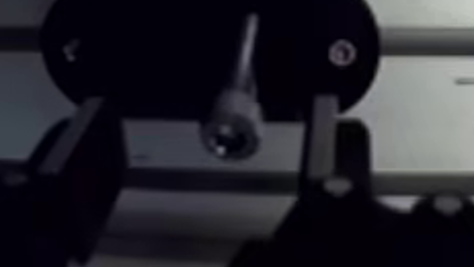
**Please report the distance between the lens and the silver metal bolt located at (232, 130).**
About 192 mm

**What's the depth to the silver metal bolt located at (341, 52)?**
About 228 mm

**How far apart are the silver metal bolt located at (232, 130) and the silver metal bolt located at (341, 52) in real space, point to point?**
About 49 mm

